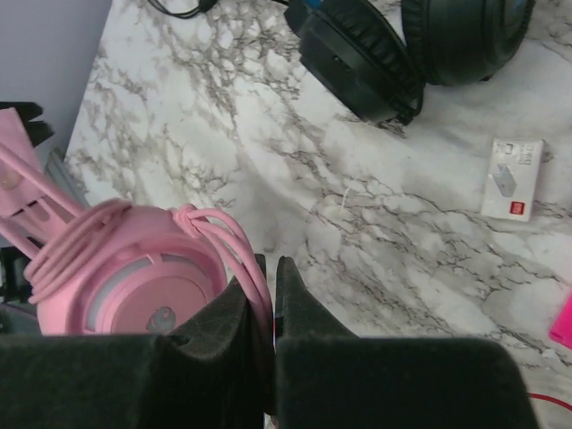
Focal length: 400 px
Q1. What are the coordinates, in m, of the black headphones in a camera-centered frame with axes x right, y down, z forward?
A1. [0.098, -0.104, 0.219]

